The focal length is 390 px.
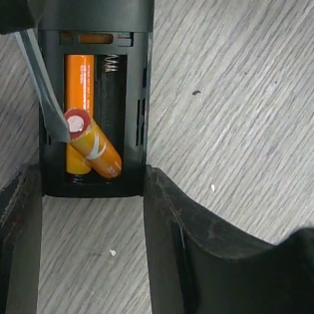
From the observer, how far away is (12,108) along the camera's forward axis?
0.139 m

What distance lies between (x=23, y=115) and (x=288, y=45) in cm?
10.5

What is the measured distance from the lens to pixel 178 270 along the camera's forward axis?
7.8 cm

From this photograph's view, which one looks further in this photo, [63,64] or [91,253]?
[91,253]

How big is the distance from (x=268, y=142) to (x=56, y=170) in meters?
0.086

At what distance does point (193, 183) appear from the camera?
0.163 meters

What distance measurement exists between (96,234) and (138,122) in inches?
2.03

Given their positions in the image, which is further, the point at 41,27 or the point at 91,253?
the point at 91,253

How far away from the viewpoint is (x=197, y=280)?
6.7cm

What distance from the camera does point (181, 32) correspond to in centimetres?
14.5

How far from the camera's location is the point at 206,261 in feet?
0.208

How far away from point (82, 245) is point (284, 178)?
3.47 inches

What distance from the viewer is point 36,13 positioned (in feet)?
0.216

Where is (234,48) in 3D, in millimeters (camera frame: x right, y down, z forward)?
(29, -41, 151)

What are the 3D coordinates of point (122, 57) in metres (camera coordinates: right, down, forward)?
(-0.012, -0.035, 0.134)

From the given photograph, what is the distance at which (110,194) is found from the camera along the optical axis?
0.478 feet

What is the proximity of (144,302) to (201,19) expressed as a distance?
120 millimetres

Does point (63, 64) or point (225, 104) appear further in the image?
point (225, 104)

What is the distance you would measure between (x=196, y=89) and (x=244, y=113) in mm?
22

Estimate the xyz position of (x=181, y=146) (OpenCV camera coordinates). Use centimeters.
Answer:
(0.9, -0.4, 15.8)

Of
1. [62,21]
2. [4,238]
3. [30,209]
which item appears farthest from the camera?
[62,21]

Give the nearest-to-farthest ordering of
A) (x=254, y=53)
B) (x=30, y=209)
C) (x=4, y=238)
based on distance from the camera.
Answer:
(x=4, y=238)
(x=30, y=209)
(x=254, y=53)

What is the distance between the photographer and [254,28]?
0.150 metres
